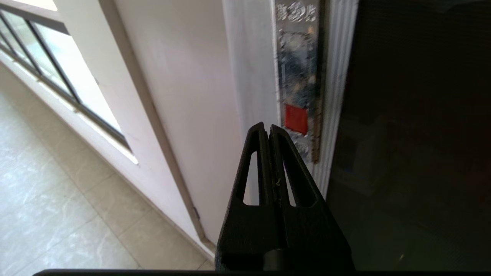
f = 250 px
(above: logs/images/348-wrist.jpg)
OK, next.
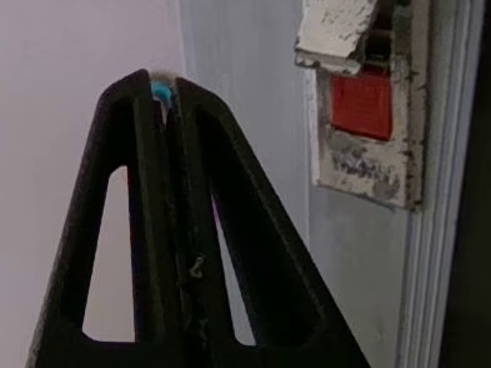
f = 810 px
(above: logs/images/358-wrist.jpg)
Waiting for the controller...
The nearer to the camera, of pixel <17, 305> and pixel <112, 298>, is pixel <112, 298>.
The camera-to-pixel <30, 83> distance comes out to 0.6 m.
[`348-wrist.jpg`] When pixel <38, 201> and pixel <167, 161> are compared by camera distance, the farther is pixel <38, 201>.
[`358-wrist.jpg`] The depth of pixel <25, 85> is 0.6 m.
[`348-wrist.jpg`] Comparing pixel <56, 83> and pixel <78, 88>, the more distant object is pixel <56, 83>.
